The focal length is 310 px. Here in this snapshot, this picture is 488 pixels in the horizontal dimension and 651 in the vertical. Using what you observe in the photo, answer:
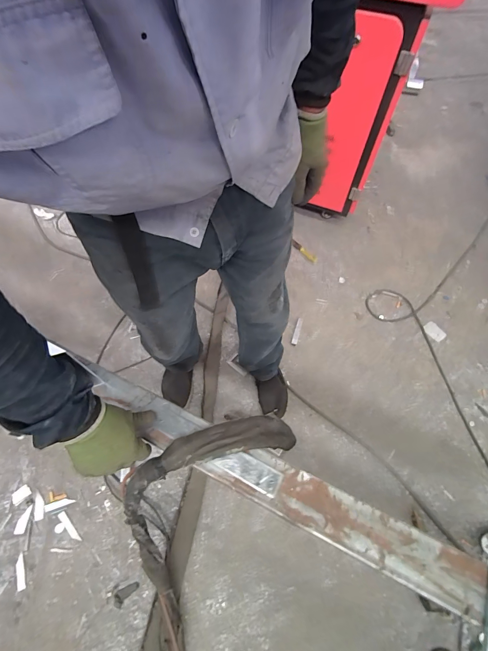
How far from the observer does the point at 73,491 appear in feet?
3.107

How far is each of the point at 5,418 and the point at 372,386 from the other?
3.493 ft

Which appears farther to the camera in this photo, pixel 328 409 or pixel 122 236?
pixel 328 409

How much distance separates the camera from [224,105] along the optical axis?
21.8cm

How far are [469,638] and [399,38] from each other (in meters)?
1.621

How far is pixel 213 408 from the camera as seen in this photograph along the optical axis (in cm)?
106.4

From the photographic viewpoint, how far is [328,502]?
1.649 ft

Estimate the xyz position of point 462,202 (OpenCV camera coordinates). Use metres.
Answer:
(1.147, -0.646, 1.613)

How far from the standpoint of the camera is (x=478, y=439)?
101.5 centimetres

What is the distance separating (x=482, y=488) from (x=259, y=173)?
1117mm

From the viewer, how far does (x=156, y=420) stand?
564 millimetres

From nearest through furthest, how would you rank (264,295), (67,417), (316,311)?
(67,417) → (264,295) → (316,311)

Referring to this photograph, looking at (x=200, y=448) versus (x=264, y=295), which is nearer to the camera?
(x=200, y=448)

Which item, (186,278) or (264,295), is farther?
(264,295)

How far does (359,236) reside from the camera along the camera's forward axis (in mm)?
1519

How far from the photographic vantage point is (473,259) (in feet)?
4.567

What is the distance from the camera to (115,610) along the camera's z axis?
810mm

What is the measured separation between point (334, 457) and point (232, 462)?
582 mm

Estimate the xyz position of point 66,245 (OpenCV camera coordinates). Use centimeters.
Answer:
(-84.1, -37.7, 145.4)

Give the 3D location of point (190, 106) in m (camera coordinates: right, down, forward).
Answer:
(-0.037, -0.149, 0.209)

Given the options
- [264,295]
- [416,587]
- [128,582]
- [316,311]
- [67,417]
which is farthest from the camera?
[316,311]

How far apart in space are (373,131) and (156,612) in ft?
5.314

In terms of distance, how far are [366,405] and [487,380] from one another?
1.560 ft
